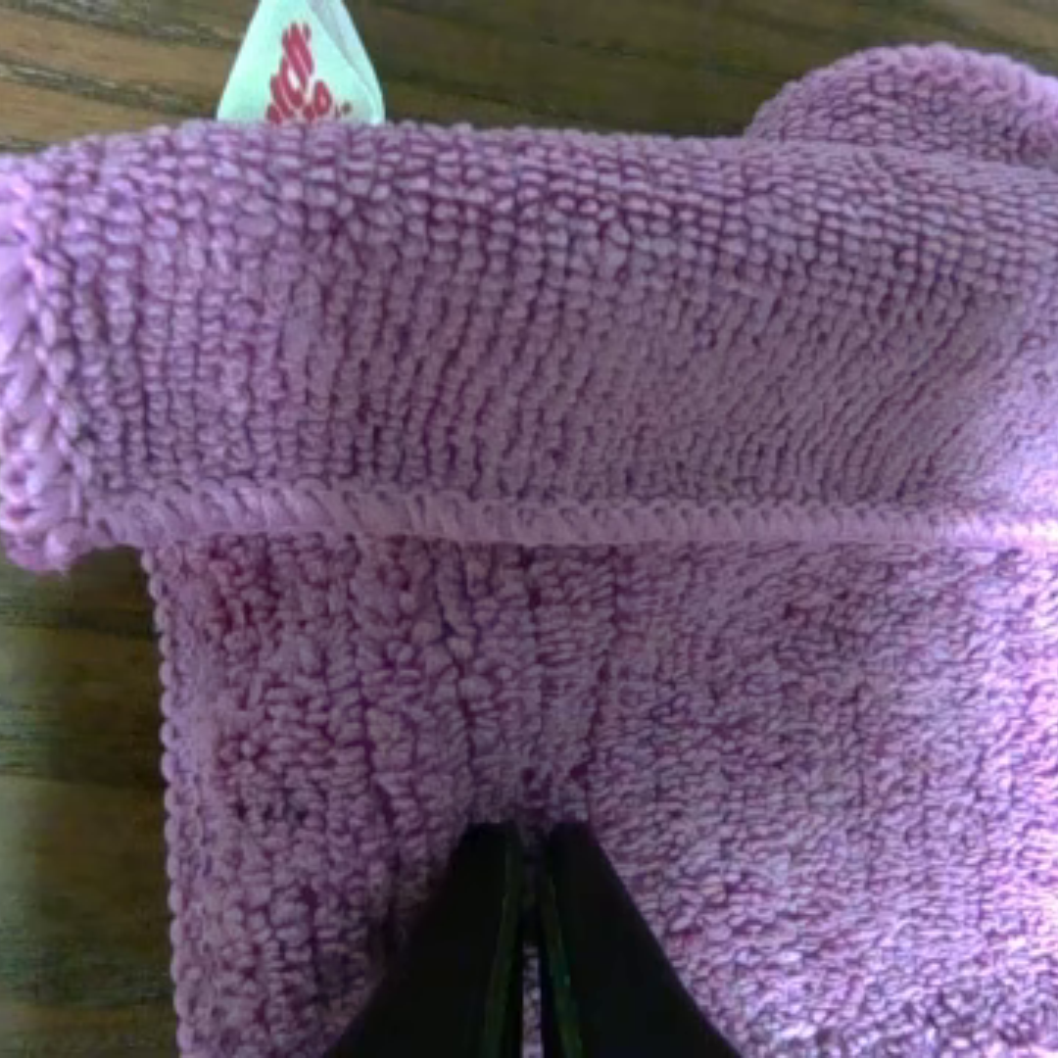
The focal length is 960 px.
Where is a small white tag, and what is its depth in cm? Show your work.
Pixel: (301, 60)
Opposite edges: (236, 61), (368, 61)
Apparent size = 368 - 236 = 132 px
True size ~ 1.2 cm
Distance from the camera = focal length * true size / apparent size = 960 * 1.2 / 132 = 8.7 cm
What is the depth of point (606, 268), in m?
0.077
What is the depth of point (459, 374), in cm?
8.0
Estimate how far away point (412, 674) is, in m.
0.084
